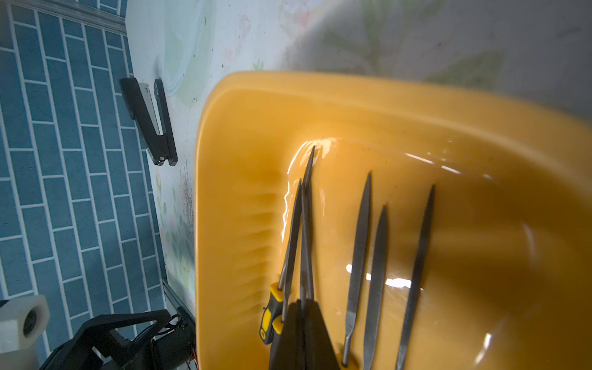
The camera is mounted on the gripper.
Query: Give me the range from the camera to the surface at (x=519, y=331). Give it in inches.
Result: 3.0 in
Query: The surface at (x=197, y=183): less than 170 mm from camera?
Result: Yes
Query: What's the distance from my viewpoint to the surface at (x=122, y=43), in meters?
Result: 0.621 m
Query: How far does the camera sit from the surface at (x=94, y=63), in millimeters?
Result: 577 mm
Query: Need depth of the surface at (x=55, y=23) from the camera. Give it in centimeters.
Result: 53.2 cm
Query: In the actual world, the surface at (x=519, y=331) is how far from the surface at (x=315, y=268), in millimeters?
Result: 97 mm
